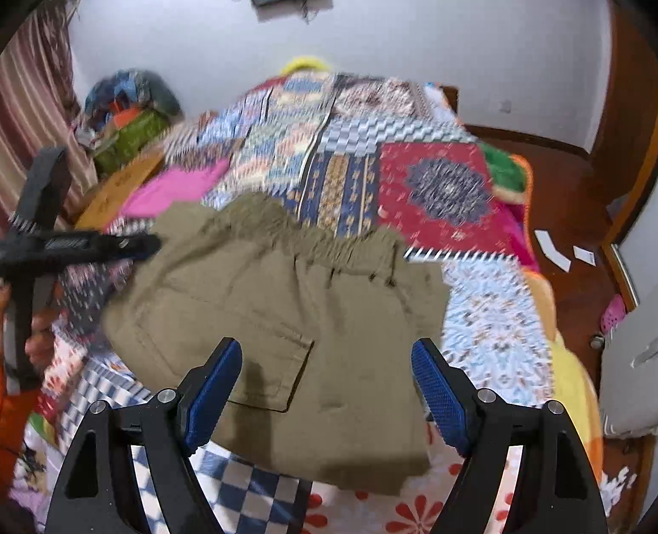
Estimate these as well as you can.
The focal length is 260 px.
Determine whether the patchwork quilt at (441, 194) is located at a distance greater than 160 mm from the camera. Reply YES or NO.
YES
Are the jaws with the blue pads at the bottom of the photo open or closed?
Open, with nothing between them
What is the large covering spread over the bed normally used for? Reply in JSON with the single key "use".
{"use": "covering a bed and keeping a sleeper warm"}
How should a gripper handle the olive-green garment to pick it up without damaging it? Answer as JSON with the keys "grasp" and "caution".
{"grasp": "pinch a fold of the fabric at the waistband and lift slowly", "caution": "avoid catching the bedding underneath"}
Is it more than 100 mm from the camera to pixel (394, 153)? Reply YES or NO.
YES
